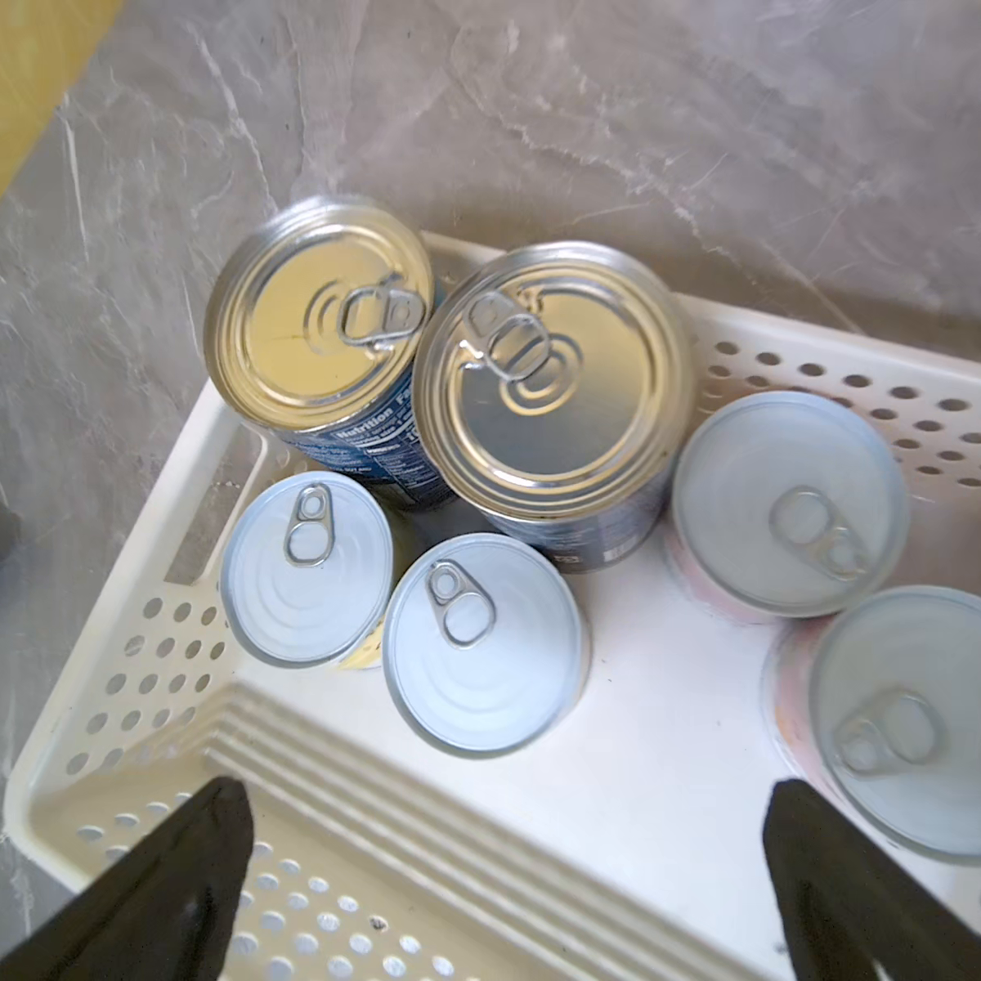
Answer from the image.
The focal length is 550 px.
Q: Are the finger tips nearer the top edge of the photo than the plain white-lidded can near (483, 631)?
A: No.
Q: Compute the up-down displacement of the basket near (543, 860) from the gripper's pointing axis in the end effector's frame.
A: Should be 146 mm down.
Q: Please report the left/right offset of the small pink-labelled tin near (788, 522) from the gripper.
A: Looks like 99 mm to the right.
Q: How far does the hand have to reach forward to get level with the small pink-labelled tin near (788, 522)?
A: I'd say 104 mm.
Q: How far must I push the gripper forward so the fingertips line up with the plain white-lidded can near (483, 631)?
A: Something like 98 mm.
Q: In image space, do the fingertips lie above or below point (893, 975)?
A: In the image, the fingertips are above point (893, 975).
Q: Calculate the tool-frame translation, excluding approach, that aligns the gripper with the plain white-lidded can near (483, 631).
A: Go 6 mm to the left and 44 mm down.
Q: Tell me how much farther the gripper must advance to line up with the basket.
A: It's 82 mm.
